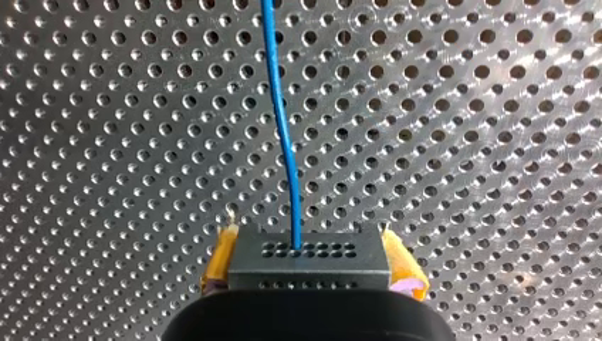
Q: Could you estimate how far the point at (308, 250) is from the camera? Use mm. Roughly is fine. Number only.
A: 111
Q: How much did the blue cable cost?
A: I can't tell the cable's price from a photo.
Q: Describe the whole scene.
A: A shiny metal surface covered in rows of round holes fills the background. A blue cable runs from the top of the view down to a grey block with small holes, which has an orange-yellow piece on each side. A black rounded part sits at the bottom edge.
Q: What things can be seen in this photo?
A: Perforated metal surface, blue cable, grey block with holes, orange-yellow pieces, black rounded part
